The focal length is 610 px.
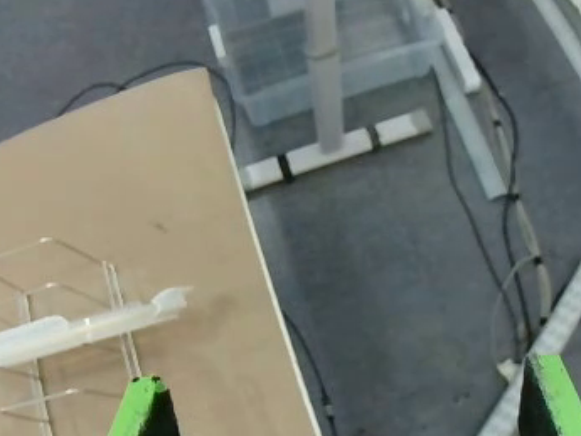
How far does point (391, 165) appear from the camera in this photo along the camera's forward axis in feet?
4.77

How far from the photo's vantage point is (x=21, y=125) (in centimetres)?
160.6

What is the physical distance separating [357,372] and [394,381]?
8.2cm

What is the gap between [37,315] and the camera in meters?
0.49

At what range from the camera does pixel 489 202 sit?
1394 mm

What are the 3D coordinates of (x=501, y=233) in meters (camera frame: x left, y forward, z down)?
(-0.485, 1.365, 0.033)

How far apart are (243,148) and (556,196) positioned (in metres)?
0.77

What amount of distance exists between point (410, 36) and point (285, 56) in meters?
0.33

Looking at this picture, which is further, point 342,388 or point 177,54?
point 177,54

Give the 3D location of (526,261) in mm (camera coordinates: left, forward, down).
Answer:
(-539, 1337, 99)

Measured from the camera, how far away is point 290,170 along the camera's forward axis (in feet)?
4.80

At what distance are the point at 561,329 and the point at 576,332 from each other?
0.04 m

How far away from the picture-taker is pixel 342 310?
53.04 inches

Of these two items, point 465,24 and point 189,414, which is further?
point 465,24

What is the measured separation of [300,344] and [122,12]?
108.7 cm

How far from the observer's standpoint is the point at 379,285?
4.450 ft

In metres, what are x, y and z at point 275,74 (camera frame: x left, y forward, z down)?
(0.043, 1.562, -0.369)

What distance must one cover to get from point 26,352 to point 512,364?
3.811 feet

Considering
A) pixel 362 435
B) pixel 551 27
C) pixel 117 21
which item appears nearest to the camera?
pixel 362 435

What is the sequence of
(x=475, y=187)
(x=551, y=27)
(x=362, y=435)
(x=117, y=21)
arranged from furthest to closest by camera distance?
(x=117, y=21) → (x=551, y=27) → (x=475, y=187) → (x=362, y=435)

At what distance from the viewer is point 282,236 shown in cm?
142.3

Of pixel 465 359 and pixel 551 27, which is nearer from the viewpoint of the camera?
pixel 465 359

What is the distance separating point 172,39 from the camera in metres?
1.65
